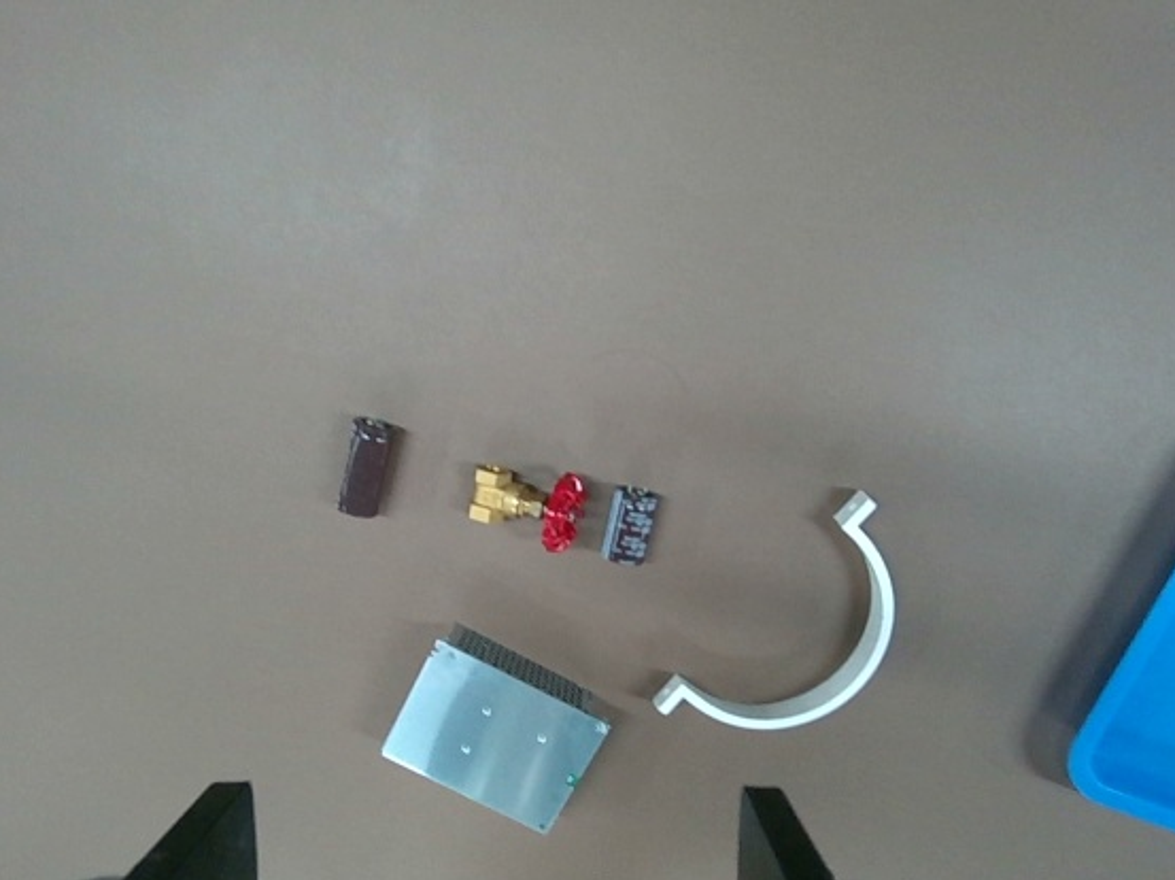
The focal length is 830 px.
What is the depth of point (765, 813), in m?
0.138
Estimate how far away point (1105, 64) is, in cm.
47.3
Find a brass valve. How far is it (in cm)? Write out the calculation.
Location: (502, 498)
Endpoints: (474, 494), (545, 494)
Apparent span = 545 − 474 = 71 px
Actual span ≈ 4.6 cm
Distance = focal length × actual span ÷ apparent span = 830 × 4.6 ÷ 71 = 53.8 cm
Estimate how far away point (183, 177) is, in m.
0.521
